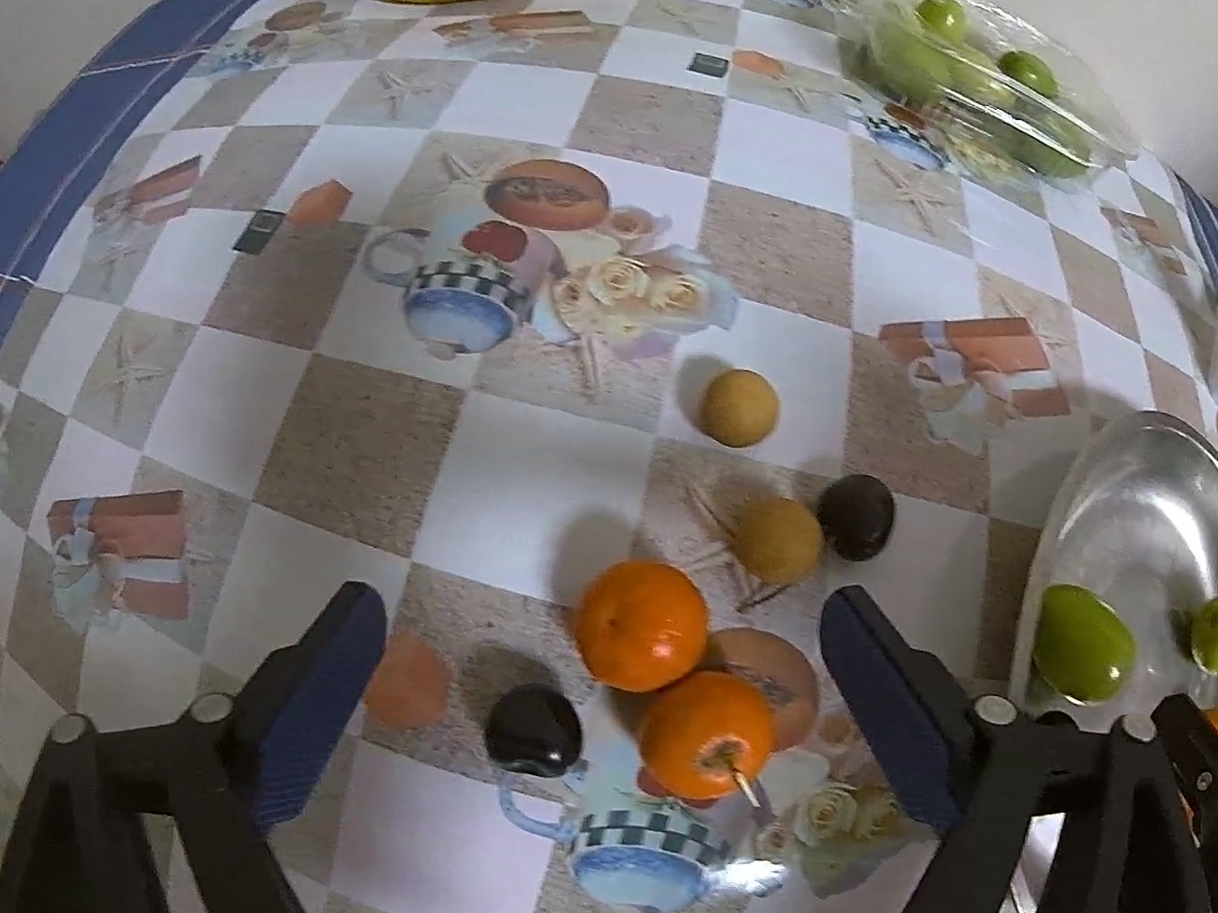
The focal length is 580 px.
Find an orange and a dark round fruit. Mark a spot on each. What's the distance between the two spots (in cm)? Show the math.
Orange: pixel (642, 616), depth ≈ 14.3 cm
Dark round fruit: pixel (856, 510), depth ≈ 16.6 cm
Offset across the image ≈ 7.3 cm
Depth offset = 16.6 - 14.3 = 2.3 cm
Straight-line distance = sqrt(offset across the image^2 + depth offset^2) = sqrt(7.3^2 + 2.3^2) = 7.7 cm
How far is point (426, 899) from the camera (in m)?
0.132
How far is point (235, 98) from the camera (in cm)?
26.7
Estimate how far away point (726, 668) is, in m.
0.165
